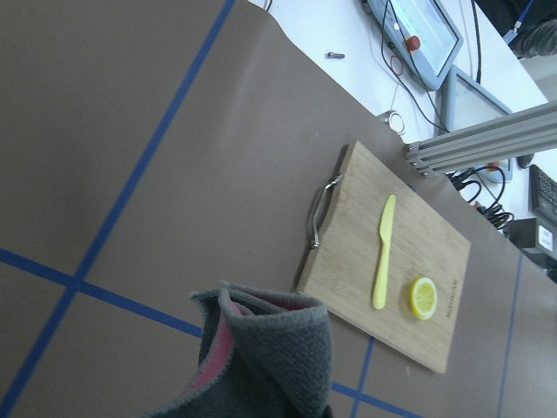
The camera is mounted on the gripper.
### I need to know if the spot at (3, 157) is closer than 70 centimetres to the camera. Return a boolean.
true

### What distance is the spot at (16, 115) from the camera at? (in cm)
36 centimetres from the camera.

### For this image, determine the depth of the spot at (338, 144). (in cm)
Depth: 59 centimetres.

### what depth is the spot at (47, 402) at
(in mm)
I'd say 342 millimetres.

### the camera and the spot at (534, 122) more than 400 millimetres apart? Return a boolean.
true

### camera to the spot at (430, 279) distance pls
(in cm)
Looks like 65 centimetres.

